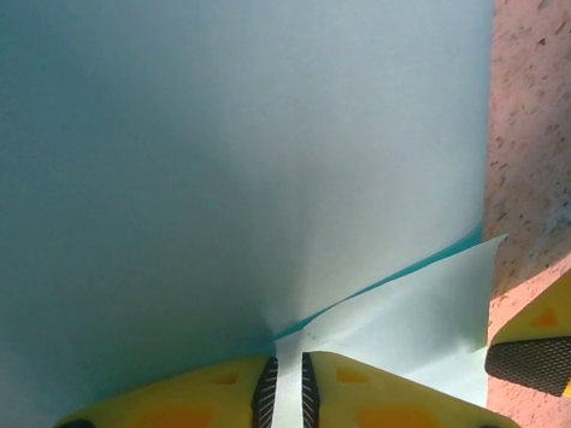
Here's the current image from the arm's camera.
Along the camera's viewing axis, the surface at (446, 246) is 4.3 in out.
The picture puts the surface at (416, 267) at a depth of 4.2 in.
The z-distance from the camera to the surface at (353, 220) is 3.4 in.
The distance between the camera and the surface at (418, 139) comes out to 3.4 in.
